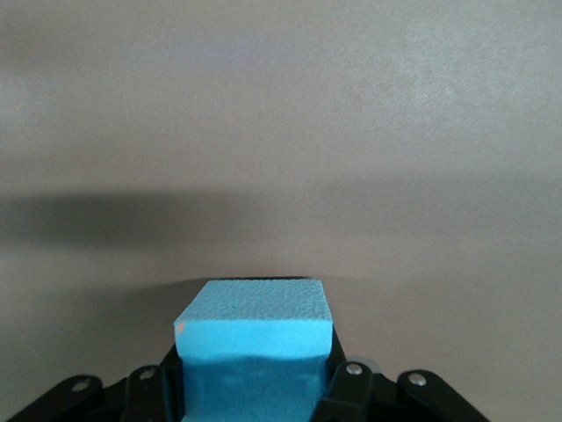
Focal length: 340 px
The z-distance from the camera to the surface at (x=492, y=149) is 7 in.
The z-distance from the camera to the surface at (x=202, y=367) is 5 in.
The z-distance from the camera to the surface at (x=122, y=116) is 7 in.
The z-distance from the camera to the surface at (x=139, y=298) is 8 in.
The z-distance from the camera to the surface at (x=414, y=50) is 7 in.
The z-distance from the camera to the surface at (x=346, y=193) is 7 in.
